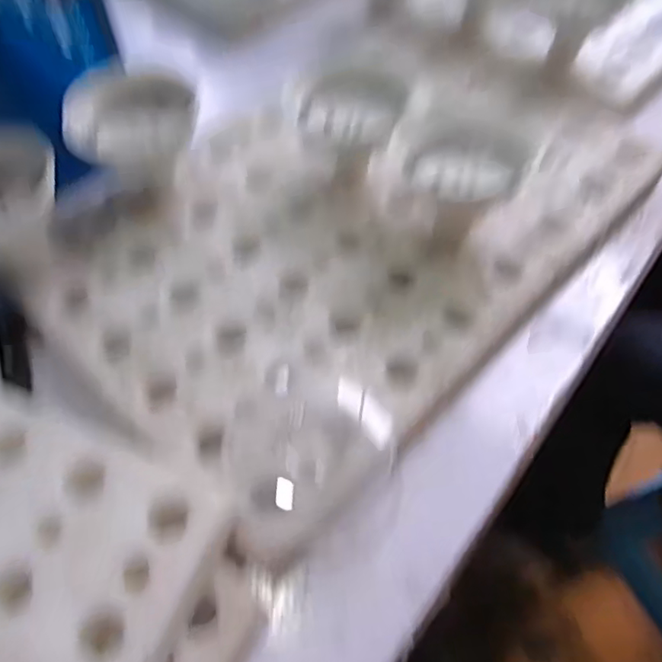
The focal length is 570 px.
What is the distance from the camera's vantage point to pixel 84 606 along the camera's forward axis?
0.316 metres

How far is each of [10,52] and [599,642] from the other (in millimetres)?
1271

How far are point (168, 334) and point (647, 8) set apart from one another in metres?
0.695

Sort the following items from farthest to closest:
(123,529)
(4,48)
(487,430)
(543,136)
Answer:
(4,48)
(543,136)
(487,430)
(123,529)

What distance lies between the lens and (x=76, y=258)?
0.497 metres

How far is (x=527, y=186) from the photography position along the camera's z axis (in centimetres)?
53.6

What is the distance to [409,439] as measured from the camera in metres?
0.422

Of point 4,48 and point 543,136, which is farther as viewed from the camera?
point 4,48

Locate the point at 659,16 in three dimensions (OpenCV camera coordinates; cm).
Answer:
(39.4, -37.8, 69.6)

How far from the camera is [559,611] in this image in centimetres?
103.4

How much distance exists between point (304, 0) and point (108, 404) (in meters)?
0.598

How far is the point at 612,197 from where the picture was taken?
0.534 meters

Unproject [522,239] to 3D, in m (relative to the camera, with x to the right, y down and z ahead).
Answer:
(0.168, -0.080, 0.507)

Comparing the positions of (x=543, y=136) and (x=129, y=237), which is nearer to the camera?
(x=129, y=237)

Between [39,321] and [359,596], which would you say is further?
[39,321]

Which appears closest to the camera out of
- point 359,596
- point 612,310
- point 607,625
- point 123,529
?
point 123,529

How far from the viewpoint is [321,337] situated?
17.72 inches

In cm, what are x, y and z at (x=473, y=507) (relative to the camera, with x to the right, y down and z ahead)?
(10.2, 12.7, 41.0)

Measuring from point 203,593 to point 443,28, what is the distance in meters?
0.679

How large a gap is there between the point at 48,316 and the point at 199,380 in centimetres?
14.3

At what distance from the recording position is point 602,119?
0.584 meters

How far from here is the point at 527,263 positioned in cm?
49.6

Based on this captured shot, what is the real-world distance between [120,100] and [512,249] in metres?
0.364
